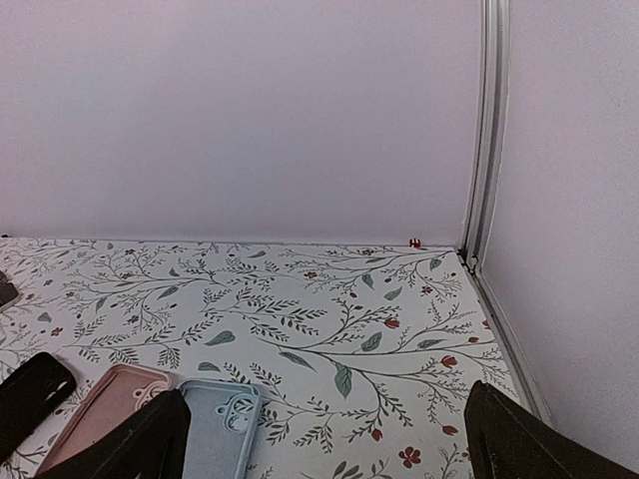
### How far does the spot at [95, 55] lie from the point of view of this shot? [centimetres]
about 40.5 cm

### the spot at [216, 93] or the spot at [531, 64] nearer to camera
the spot at [531, 64]

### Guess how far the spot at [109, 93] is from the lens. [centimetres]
about 43.3 cm

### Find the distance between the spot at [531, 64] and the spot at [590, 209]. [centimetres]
about 18.9 cm

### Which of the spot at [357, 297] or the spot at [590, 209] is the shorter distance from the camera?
the spot at [590, 209]

